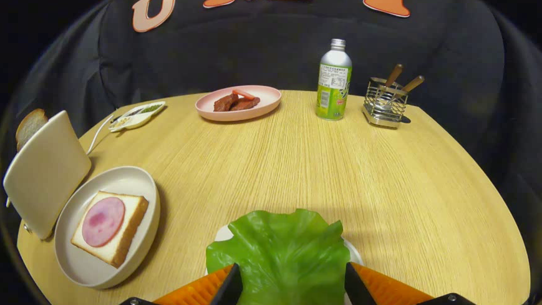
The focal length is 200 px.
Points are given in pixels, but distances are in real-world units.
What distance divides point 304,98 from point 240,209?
0.44 metres

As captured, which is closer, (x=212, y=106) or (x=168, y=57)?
(x=212, y=106)

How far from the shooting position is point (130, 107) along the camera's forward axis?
2.128ft

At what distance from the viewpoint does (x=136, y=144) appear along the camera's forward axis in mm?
376

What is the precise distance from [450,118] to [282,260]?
2.736ft

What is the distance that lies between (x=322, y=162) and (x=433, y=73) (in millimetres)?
619

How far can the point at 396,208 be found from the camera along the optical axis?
0.674 feet

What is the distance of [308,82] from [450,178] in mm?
534

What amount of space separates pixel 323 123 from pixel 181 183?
0.30 metres

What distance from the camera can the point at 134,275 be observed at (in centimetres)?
13.6

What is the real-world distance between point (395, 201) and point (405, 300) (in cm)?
17.9

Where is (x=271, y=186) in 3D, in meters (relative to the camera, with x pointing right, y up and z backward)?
(0.000, -0.048, -0.251)

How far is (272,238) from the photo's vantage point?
0.14 metres

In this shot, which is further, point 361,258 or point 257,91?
point 257,91

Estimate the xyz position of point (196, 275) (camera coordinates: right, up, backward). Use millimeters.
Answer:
(-73, -124, -145)

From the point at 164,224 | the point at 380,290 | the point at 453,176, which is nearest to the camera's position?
the point at 380,290

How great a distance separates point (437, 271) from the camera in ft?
0.39

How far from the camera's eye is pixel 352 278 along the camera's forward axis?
10.5 centimetres

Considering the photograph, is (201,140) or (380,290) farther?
(201,140)

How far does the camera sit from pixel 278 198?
9.13 inches

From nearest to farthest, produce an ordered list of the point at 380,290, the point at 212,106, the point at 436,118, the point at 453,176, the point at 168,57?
the point at 380,290
the point at 453,176
the point at 212,106
the point at 436,118
the point at 168,57

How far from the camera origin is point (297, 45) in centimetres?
57.1

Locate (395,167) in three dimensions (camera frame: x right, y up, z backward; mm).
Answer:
(193, -20, -278)
